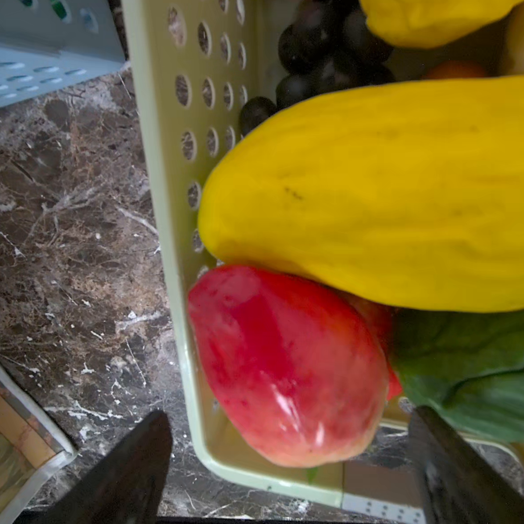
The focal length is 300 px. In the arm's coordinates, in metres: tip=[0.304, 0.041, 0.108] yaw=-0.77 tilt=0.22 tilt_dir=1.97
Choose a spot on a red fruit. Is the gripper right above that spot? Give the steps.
Red fruit: pixel (284, 359)
Where the gripper would land: (287, 425)
Gap right in the image ≈ 0.001 m
Gap up in the image ≈ 0.028 m
Image right, in the arm's axes = (cos(yaw), sin(yaw)) = (cos(-0.77), sin(-0.77)) = (0.718, -0.696)
Image up, in the arm's axes = (-sin(yaw), cos(yaw)) = (0.696, 0.718)
Move = gap right · image right + gap up · image up = 0.001 · (0.718, -0.696) + 0.028 · (0.696, 0.718) = (0.020, 0.019) m
Target = tip + move = (0.304, 0.041) + (0.020, 0.019) = (0.324, 0.060) m
Distance to move = √(0.020² + 0.019²) = 0.028 m
Lined up (within 0.02 m)? 0.028 ≥ 0.02, so no
